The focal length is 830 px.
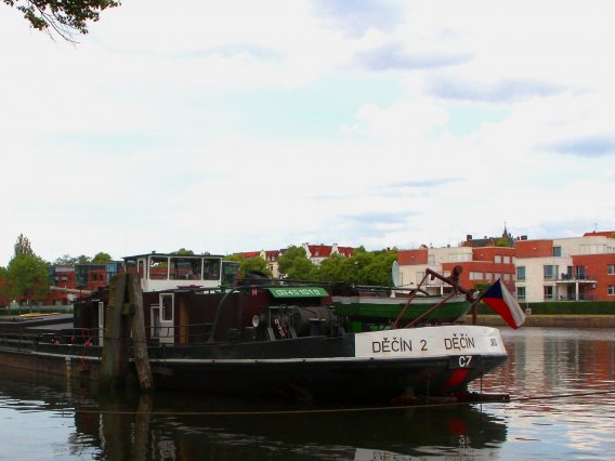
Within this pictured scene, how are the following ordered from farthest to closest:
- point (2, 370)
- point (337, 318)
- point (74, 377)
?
point (2, 370) > point (74, 377) > point (337, 318)

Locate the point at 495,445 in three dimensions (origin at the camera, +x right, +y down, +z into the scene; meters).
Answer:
(3.65, 4.21, 16.47)

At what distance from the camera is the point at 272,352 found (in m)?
21.1

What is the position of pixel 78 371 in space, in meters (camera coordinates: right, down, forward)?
(-8.23, 5.09, 29.13)

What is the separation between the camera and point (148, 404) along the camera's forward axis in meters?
22.5

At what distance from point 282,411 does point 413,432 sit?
12.8 feet

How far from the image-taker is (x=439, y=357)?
19680mm

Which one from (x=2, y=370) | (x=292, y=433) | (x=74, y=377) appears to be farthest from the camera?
(x=2, y=370)

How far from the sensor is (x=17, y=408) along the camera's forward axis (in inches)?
890

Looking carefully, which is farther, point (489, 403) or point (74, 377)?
point (74, 377)

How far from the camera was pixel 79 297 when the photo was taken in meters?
32.8

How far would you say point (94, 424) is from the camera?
1922 centimetres

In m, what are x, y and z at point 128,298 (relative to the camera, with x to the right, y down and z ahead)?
(-5.54, 2.10, 25.29)

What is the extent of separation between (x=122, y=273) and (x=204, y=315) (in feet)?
9.40

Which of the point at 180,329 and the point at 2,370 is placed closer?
the point at 180,329

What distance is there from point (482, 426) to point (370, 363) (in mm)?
2887

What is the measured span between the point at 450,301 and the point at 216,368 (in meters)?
6.62

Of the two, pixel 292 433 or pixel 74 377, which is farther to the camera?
pixel 74 377

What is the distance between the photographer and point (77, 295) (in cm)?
3395

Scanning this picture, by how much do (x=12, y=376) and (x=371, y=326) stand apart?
17.0 meters

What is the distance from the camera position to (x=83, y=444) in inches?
653

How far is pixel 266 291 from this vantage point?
2355 cm

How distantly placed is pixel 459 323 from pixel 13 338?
73.4ft
